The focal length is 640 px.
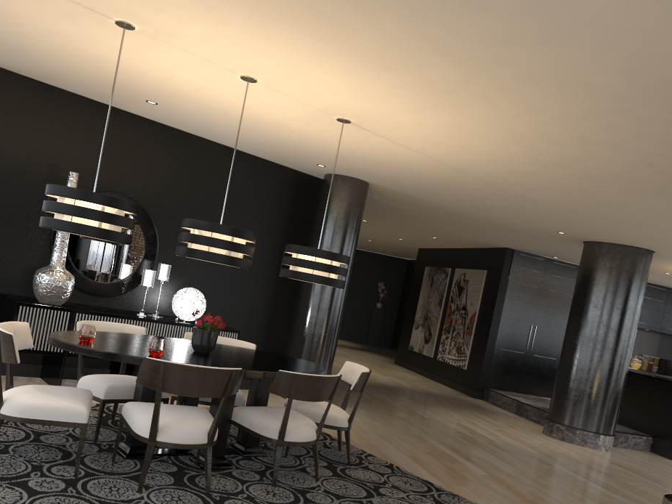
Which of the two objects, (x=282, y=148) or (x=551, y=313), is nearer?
(x=282, y=148)

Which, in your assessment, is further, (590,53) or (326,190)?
(326,190)

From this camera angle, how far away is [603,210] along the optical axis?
6591 millimetres

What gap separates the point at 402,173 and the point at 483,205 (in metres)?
1.44

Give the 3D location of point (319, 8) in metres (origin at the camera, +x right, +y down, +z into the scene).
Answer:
(-0.08, -1.19, 3.29)

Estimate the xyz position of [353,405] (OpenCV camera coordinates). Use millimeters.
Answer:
(221, 1953, 8021)

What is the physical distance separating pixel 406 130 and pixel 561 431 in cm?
534

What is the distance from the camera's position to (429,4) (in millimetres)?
3007

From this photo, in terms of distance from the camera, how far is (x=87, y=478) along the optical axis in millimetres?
3682

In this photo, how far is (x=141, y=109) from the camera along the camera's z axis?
6373 millimetres

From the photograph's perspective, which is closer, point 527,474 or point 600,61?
point 600,61

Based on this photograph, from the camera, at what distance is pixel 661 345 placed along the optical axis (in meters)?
13.1

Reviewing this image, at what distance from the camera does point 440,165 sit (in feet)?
20.1

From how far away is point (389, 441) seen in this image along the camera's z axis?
6312 mm

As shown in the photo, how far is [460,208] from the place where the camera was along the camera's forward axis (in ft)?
27.1

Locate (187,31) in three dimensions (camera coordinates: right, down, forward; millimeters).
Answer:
(-885, -1309, 4000)

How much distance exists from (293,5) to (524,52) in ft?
3.84

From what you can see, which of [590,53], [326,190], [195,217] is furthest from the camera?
[326,190]

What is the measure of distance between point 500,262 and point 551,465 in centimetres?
524

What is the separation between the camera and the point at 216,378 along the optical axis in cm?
377

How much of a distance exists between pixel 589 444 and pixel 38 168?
287 inches

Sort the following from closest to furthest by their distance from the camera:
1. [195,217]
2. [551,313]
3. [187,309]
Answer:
[187,309] → [195,217] → [551,313]

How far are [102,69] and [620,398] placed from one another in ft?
23.9
